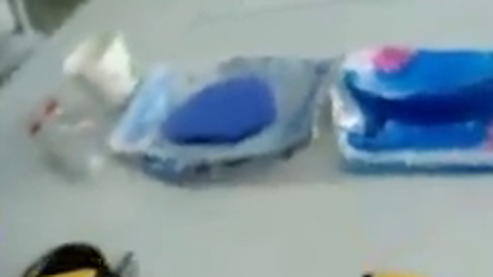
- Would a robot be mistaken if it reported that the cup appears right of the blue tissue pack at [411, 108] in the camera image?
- Yes
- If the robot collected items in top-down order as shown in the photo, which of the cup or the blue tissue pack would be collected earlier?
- The cup
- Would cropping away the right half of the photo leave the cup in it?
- Yes
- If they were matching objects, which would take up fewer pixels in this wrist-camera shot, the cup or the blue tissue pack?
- The cup
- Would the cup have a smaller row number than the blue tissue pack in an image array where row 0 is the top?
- Yes
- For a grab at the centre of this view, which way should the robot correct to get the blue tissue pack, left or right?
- Right
